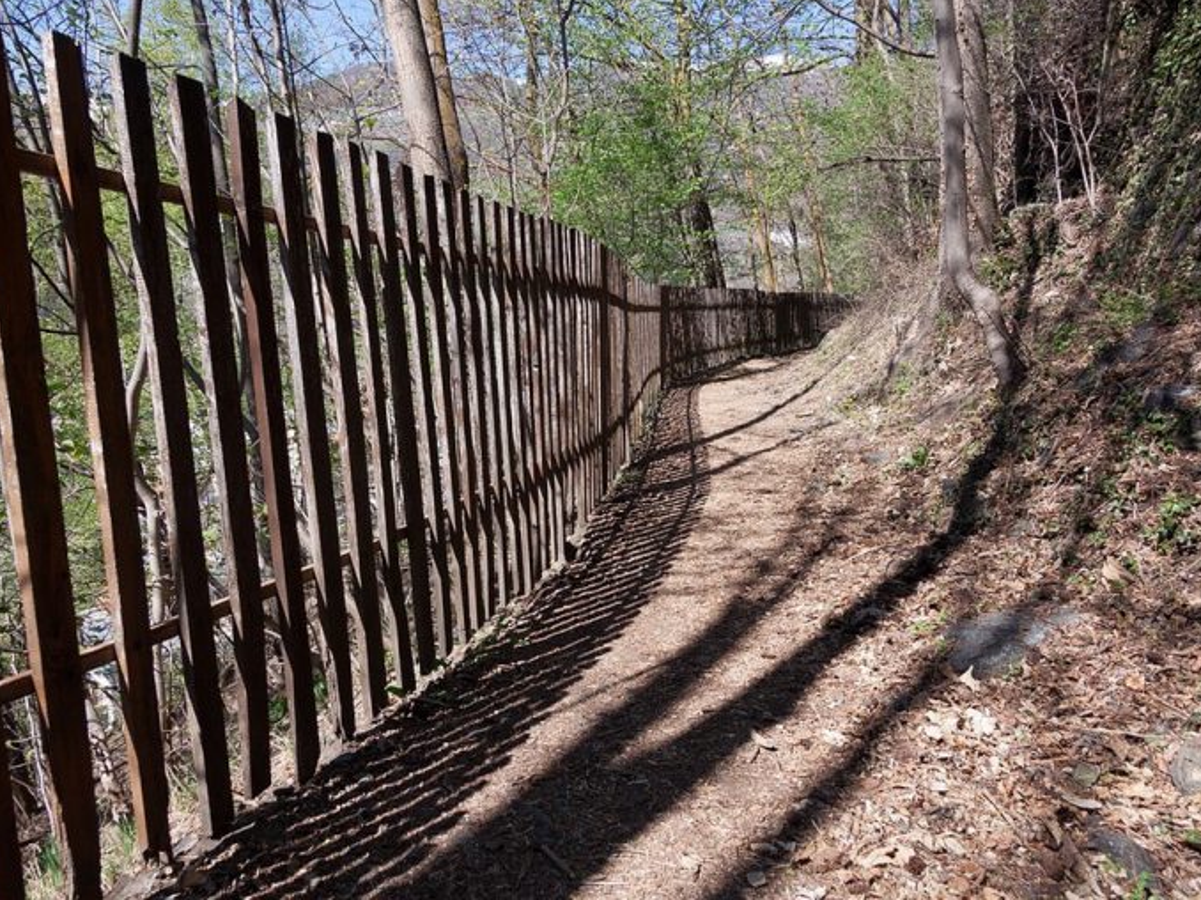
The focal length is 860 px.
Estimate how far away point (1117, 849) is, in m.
2.428
